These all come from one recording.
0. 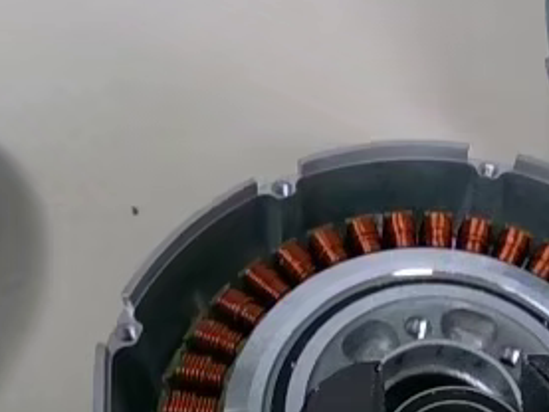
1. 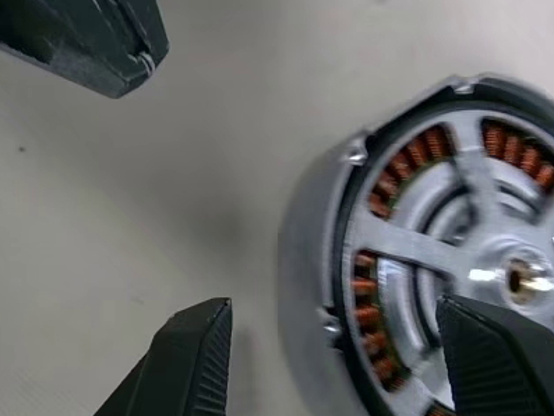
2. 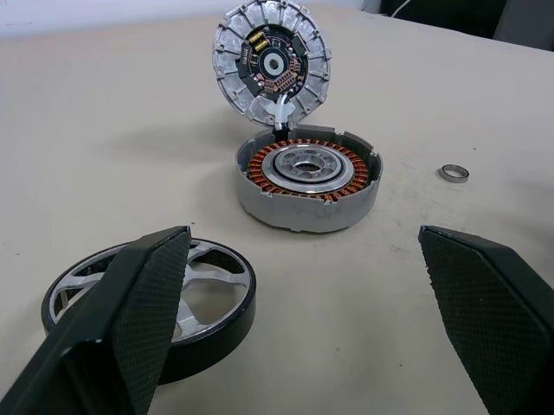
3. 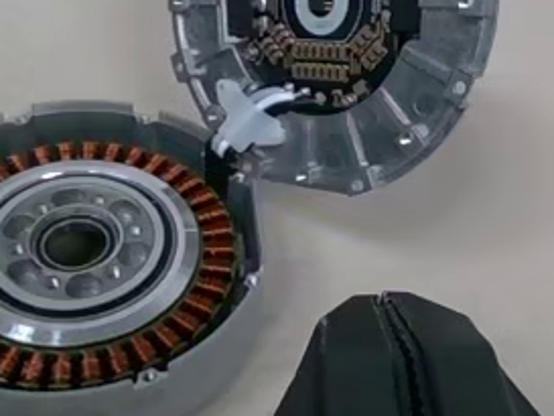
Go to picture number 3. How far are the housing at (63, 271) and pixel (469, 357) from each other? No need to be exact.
In the real scene, the housing at (63, 271) and pixel (469, 357) are separated by 5 inches, point to point.
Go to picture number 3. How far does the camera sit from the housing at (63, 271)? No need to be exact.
From the lens, the housing at (63, 271) is about 7 inches away.
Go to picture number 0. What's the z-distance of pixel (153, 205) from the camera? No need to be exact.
In camera coordinates, pixel (153, 205) has a depth of 6 inches.
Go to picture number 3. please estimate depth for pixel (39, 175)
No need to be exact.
Pixel (39, 175) appears at a camera distance of 8 inches.
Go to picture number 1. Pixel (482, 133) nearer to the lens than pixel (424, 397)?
Nope
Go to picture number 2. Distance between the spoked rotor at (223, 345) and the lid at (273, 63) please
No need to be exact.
The spoked rotor at (223, 345) and the lid at (273, 63) are 8 inches apart.
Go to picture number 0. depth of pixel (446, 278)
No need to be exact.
The distance between the lens and pixel (446, 278) is 5 inches.
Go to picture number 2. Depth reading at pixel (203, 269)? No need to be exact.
The range from the camera to pixel (203, 269) is 7 inches.
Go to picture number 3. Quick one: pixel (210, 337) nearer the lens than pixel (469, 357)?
Nope
